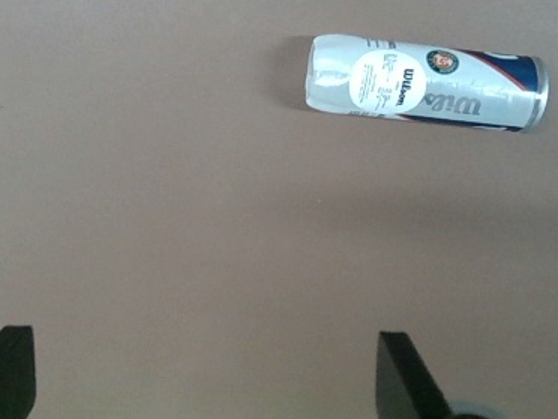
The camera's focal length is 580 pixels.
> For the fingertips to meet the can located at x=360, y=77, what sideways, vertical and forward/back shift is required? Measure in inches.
Right 4.6 inches, up 3.6 inches, forward 14.7 inches.
